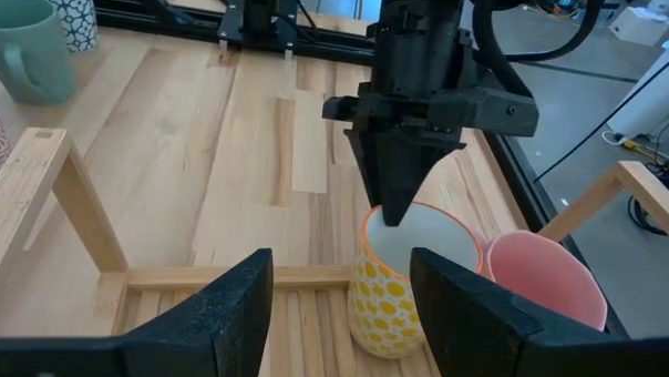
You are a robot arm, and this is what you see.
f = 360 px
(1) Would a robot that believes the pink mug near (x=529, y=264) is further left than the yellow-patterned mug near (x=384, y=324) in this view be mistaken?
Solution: yes
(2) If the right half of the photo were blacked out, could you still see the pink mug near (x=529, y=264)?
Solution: no
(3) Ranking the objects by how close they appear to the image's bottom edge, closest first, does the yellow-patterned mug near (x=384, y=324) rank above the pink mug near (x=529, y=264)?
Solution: yes
